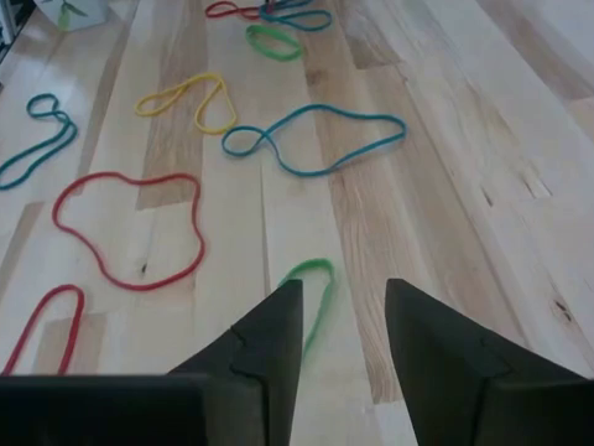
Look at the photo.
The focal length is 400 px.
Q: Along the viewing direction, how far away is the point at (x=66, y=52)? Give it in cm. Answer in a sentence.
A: From the viewpoint of this photo, the point at (x=66, y=52) is 43.6 centimetres away.
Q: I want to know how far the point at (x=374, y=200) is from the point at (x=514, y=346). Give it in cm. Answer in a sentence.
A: The straight-line distance between the point at (x=374, y=200) and the point at (x=514, y=346) is 19.0 centimetres.
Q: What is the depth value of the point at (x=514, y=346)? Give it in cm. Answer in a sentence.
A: The range from the camera to the point at (x=514, y=346) is 6.8 centimetres.
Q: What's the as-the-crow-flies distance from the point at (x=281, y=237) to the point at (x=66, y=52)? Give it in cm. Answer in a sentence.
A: The distance from the point at (x=281, y=237) to the point at (x=66, y=52) is 35.7 centimetres.
